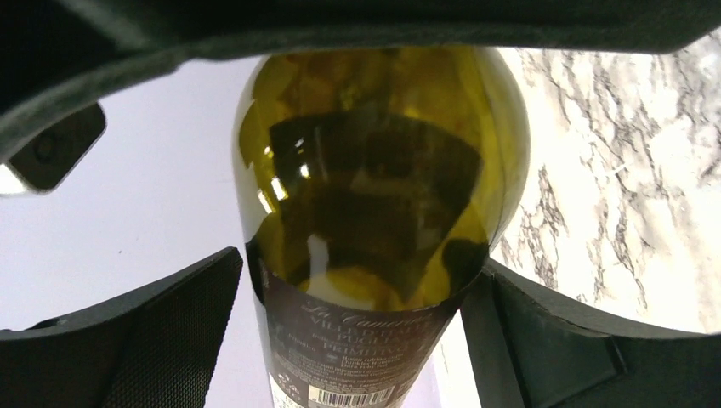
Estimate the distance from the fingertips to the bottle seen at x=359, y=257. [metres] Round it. about 0.07 metres
